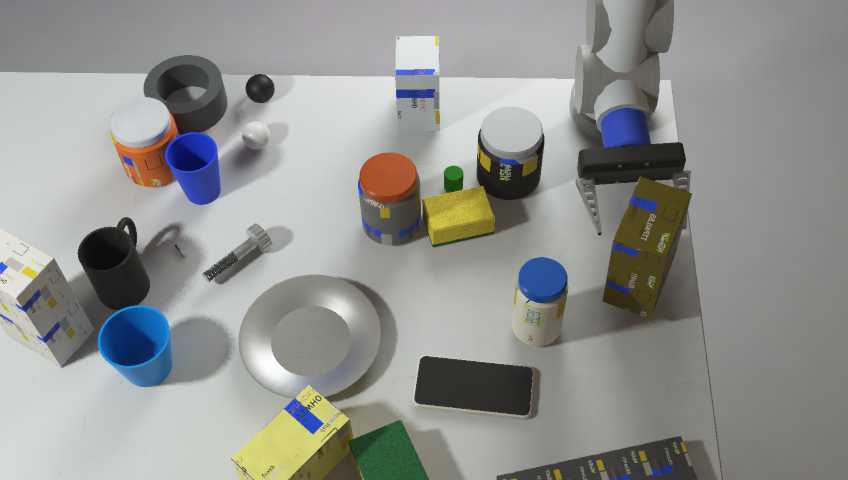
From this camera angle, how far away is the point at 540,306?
4.121ft

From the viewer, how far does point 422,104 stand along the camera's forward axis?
1492 millimetres

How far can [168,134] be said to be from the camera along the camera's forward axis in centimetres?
143.6

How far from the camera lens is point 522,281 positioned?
125.4cm

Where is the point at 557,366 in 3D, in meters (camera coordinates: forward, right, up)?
(1.325, 0.166, -0.158)

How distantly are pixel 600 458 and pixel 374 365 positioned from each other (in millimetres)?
299

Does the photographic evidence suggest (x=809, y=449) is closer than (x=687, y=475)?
No

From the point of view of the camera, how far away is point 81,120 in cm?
156.5

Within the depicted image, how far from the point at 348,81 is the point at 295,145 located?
142 millimetres

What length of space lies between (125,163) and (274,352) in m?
0.351

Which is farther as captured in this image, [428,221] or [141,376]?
[428,221]

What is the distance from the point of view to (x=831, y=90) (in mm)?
2396

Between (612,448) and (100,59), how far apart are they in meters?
1.709

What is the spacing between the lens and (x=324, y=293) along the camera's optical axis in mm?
1378

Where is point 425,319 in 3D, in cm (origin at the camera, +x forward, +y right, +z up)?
(136.6, 0.2, -10.2)

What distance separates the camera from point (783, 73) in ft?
7.963

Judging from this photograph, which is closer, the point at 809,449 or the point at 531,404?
the point at 531,404
